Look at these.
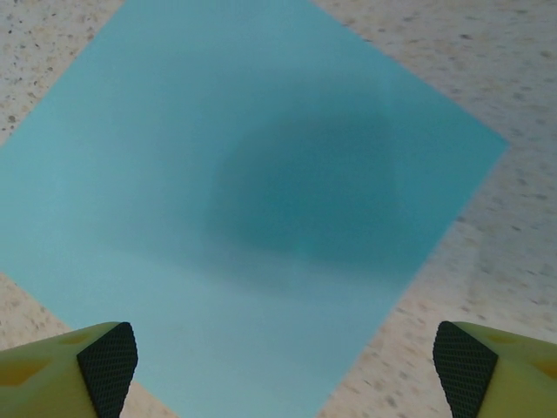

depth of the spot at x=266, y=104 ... 16.1cm.
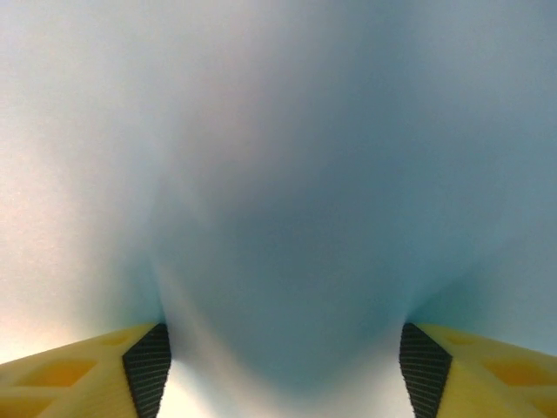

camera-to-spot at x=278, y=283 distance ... 8.8cm.
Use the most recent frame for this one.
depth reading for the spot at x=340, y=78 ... 7.1cm.
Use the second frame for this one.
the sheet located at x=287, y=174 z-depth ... 7.8cm.
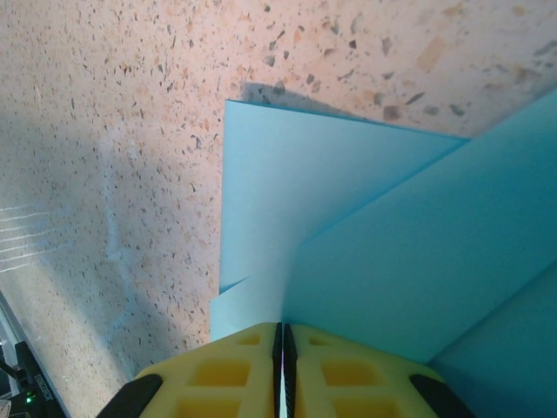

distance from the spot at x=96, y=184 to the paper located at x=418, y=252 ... 16.0cm.
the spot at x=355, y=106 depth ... 6.9cm.
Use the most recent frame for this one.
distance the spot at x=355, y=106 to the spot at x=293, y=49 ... 2.1cm.
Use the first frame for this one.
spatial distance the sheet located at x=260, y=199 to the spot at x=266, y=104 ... 4.5cm.
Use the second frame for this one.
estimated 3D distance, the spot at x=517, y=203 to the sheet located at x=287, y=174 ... 5.4cm.
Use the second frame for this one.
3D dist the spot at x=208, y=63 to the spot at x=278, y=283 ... 5.4cm.
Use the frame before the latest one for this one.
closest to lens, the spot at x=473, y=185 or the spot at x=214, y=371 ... The spot at x=473, y=185.
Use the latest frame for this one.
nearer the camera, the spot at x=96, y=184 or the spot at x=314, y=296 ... The spot at x=314, y=296.
